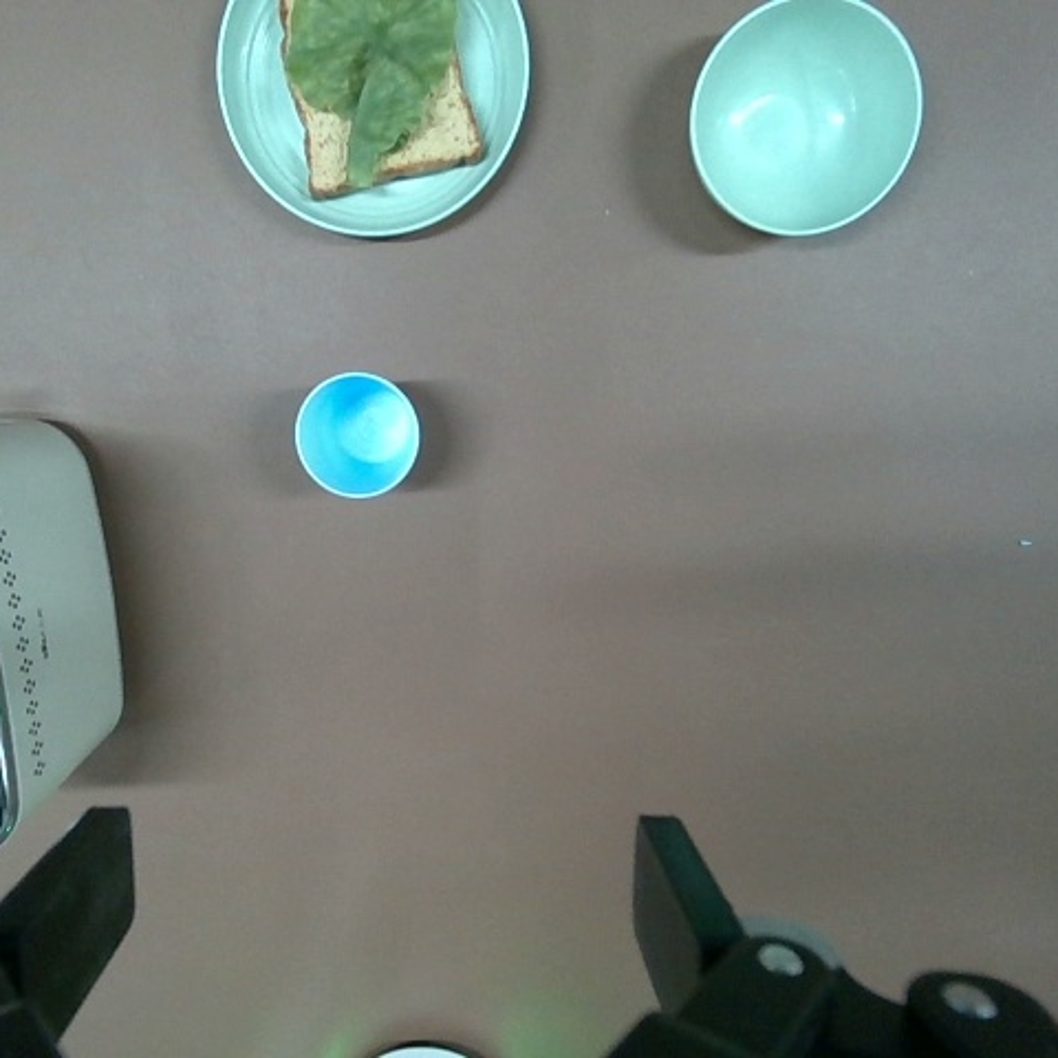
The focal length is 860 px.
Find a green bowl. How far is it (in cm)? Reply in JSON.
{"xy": [807, 104], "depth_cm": 53.8}
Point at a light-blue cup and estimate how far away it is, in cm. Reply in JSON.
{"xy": [355, 424], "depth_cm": 59.6}
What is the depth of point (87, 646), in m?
0.580
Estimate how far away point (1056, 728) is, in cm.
62.8
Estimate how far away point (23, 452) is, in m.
0.535
